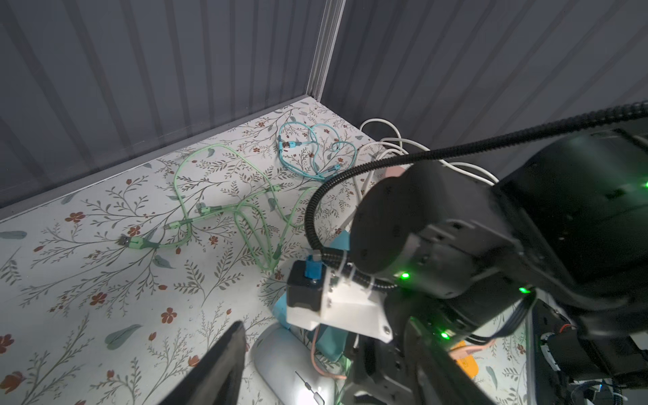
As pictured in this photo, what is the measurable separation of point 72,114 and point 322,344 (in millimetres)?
452

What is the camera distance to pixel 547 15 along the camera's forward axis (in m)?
0.418

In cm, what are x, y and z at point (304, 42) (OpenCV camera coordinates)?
(-5.2, -40.7, 62.0)

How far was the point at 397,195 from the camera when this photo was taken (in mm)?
118

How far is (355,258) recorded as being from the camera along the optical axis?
13.0cm

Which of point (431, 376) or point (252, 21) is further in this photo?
point (252, 21)

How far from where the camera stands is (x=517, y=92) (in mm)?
490

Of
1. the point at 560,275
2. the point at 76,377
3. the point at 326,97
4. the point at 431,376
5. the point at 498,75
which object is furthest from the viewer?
the point at 326,97

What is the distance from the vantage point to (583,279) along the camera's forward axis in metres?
0.100

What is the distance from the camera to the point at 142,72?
358 millimetres

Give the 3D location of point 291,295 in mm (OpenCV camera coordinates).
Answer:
(-26, 71, 183)

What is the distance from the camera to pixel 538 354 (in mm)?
385

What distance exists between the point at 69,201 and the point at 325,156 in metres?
0.448

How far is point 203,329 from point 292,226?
19.1cm

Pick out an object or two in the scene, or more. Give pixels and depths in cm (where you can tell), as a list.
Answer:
- mouse [291,365]: 26.3 cm
- green cable [216,210]

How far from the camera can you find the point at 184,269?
0.316m

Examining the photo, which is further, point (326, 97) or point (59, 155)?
point (326, 97)

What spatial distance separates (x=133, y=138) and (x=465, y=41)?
69.6cm
